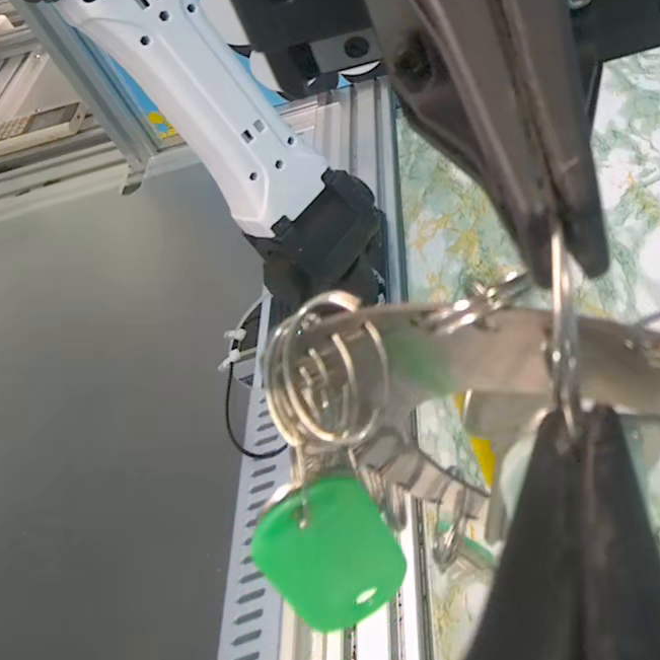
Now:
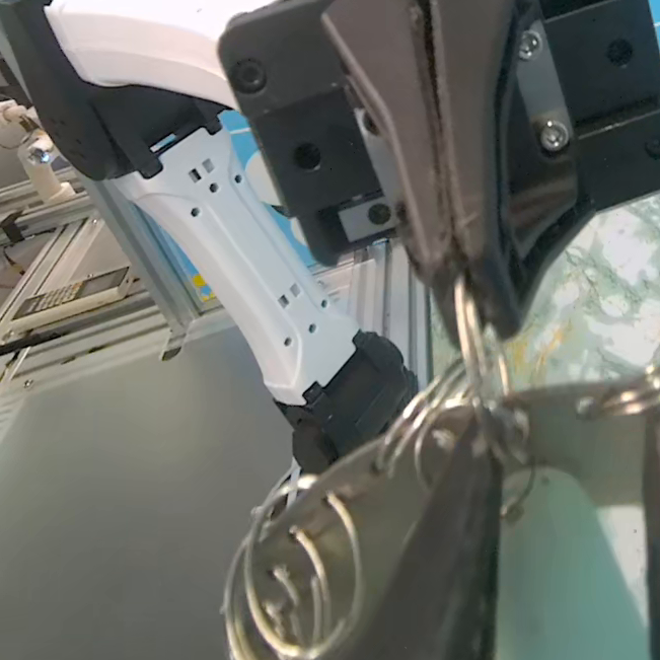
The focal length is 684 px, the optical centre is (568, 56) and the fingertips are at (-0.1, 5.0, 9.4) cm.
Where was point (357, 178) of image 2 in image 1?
[334, 12]
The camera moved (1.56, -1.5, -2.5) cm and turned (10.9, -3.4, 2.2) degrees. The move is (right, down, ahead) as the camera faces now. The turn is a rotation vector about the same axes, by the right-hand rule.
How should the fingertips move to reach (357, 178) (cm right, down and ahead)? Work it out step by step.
In image 1: (334, 12)
Lens distortion: small, but non-square pixels can throw off triangulation
Depth ~ 17.7 cm
Right of the camera ~ -5.5 cm
Down from the camera ~ 3.0 cm
Offset = (right, down, depth) - fingertips = (-5.5, 3.0, 17.7) - (-0.1, 5.0, 9.4) = (-5.4, -2.0, 8.3) cm
Between the fingers? no
